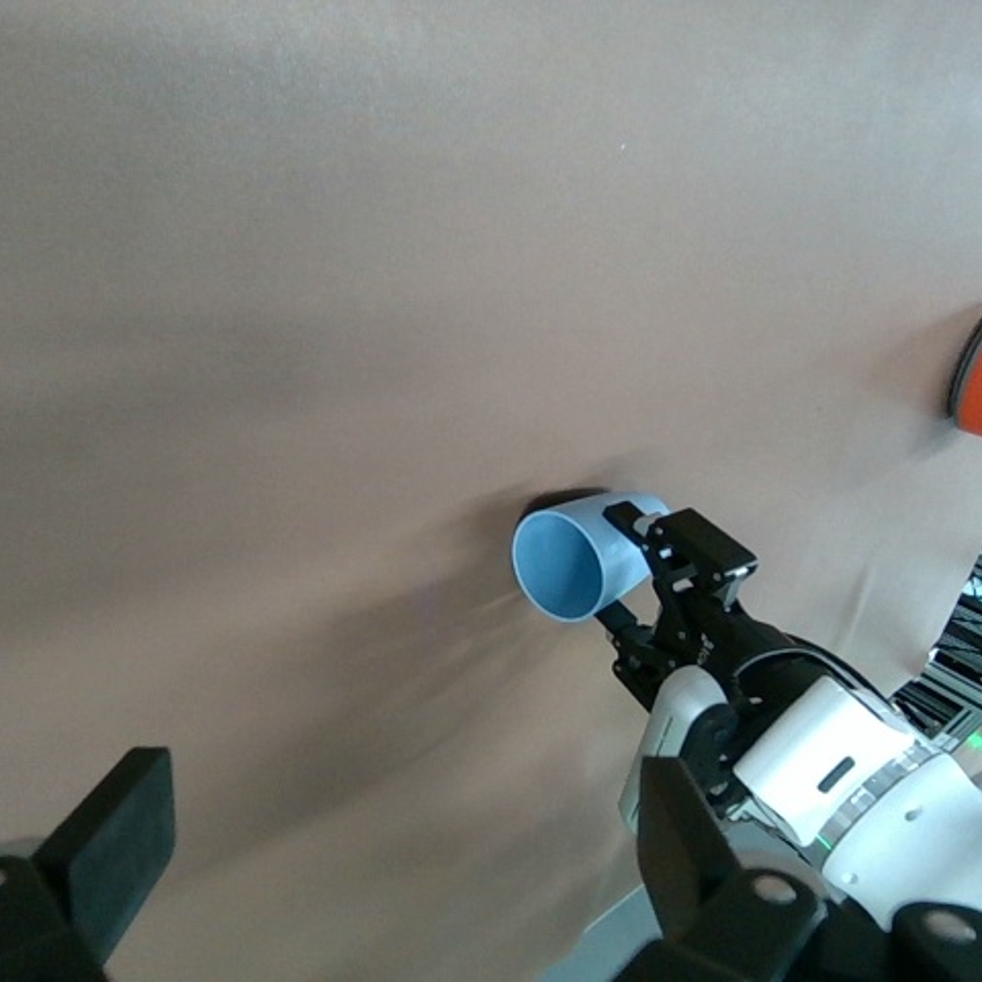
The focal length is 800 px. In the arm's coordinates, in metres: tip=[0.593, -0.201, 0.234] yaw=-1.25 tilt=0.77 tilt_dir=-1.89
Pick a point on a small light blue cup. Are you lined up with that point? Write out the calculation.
Small light blue cup: pixel (575, 563)
Spot straight below the gripper: (73, 431)
Offset right in the picture ≈ 0.287 m
Offset up in the picture ≈ -0.180 m
Picture right, in the arm's axes = (cos(yaw), sin(yaw)) = (cos(-1.25), sin(-1.25)) = (0.315, -0.949)
Picture up, in the arm's axes = (-sin(yaw), cos(yaw)) = (0.949, 0.315)
Move = offset right × picture right + offset up × picture up = 0.287 × (0.315, -0.949) + (-0.180) × (0.949, 0.315) = (-0.080, -0.329) m
Goal = tip + move = (0.593, -0.201) + (-0.080, -0.329) = (0.513, -0.530) m
Distance to move = √((-0.080)² + (-0.329)²) = 0.339 m
Lined up (within 0.02 m)? 0.339 ≥ 0.02, so no
